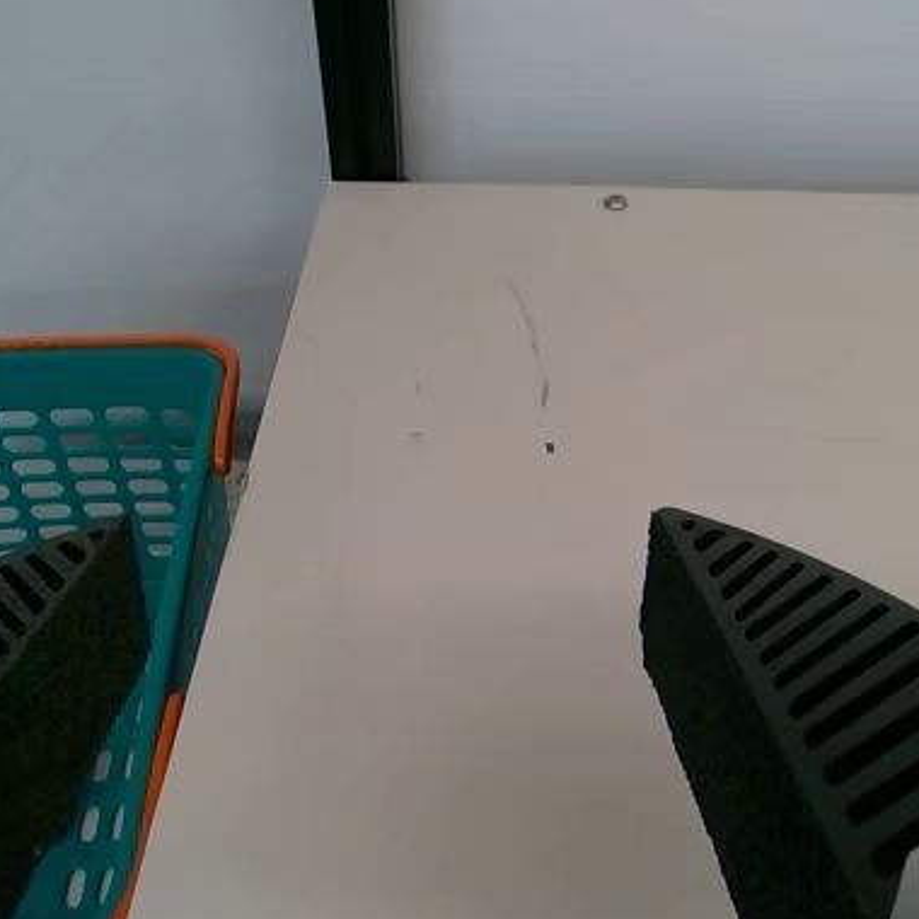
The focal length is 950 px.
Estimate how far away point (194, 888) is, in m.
0.287
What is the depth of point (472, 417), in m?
0.422
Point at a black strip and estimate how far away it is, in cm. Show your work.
Position in the image: (376, 112)
Endpoints: (323, 72), (395, 69)
Apparent size = √((395 - 323)² + (72 - 69)²) = 72 px
Physical size ≈ 4.0 cm
Depth = focal length · physical size / apparent size = 950 · 4.0 / 72 = 52.8 cm
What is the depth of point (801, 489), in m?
0.392
